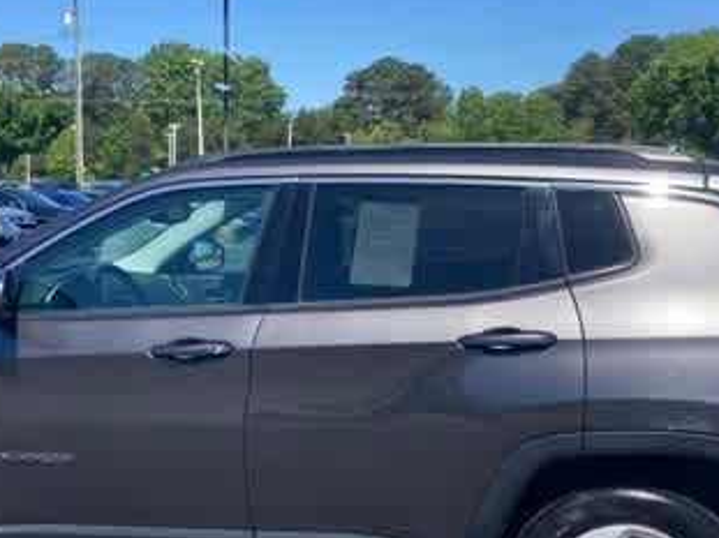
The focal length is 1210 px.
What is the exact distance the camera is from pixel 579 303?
386 cm

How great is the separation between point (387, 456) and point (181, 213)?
1.17 meters

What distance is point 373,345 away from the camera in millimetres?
3939

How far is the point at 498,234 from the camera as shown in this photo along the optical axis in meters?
4.03

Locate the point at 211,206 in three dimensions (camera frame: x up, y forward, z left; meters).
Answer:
(0.22, 4.32, 0.53)

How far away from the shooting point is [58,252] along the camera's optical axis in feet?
14.1

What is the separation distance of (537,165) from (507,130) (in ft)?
239

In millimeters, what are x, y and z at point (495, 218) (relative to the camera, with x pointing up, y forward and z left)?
(167, 4052, -450)

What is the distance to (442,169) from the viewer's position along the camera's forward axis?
4.15 meters

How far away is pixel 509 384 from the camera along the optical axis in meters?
3.84

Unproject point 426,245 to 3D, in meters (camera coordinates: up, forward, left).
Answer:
(0.08, 4.06, -0.22)

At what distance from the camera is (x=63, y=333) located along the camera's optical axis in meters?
4.19

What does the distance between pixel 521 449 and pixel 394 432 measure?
408 mm

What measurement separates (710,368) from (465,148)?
116 centimetres

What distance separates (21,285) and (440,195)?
150 cm

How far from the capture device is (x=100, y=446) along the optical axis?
411cm

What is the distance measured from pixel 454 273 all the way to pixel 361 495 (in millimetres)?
792

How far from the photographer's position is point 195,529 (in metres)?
4.10
